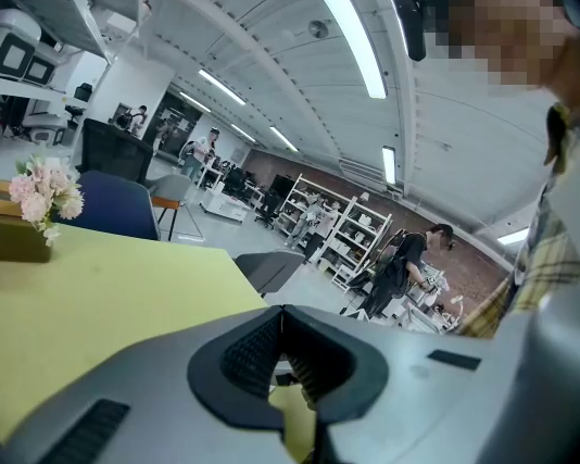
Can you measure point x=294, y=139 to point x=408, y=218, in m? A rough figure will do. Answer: 3.8
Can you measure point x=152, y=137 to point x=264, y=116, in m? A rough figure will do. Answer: 3.5
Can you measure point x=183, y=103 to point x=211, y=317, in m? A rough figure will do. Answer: 6.0
